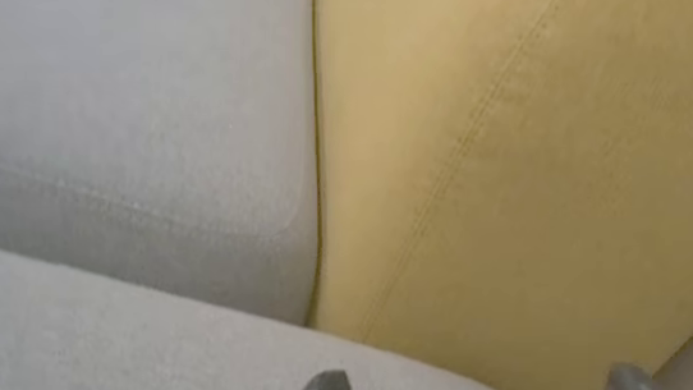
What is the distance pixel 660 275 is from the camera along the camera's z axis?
439mm

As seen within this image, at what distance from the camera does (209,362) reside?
34.4 cm

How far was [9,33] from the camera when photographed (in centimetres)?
58.5

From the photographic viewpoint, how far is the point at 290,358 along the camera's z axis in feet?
1.218

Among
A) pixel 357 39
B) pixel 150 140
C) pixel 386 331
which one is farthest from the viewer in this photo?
pixel 357 39

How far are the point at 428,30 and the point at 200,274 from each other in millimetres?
252

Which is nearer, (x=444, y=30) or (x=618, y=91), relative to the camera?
(x=618, y=91)

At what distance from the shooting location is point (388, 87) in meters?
0.572

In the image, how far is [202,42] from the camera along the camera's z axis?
0.748 m

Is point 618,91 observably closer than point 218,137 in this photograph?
Yes

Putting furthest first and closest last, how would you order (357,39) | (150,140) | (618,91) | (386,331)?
(357,39) > (150,140) > (386,331) > (618,91)

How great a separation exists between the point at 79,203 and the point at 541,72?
31.6cm

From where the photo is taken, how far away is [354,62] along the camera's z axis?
2.373 feet

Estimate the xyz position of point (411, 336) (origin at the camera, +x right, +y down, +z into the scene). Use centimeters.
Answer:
(4.7, 10.6, 47.2)

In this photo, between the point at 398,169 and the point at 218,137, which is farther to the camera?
the point at 218,137

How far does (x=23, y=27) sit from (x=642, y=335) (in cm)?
56.0

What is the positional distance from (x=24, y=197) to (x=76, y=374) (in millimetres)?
195

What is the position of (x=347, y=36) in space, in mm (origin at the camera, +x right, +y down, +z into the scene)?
(5, -181, 813)

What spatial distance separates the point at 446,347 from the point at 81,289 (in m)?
0.246

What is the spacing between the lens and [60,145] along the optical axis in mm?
497

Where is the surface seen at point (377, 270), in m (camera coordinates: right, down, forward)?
(0.023, 0.056, 0.483)

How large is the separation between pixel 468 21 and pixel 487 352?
235 mm

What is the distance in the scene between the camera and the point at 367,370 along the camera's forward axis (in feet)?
1.278
